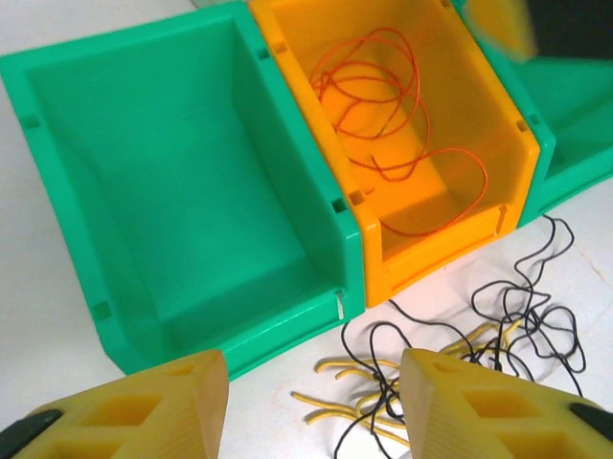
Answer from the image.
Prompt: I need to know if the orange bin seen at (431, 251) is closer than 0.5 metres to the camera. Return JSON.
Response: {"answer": true}

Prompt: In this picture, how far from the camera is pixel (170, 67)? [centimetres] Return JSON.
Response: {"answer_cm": 20.4}

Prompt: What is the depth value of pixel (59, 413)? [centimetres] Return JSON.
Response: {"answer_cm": 6.3}

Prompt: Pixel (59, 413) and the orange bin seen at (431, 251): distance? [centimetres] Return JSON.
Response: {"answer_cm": 19.9}

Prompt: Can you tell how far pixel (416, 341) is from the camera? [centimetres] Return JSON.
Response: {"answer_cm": 25.5}

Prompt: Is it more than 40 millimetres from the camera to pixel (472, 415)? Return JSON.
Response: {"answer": true}

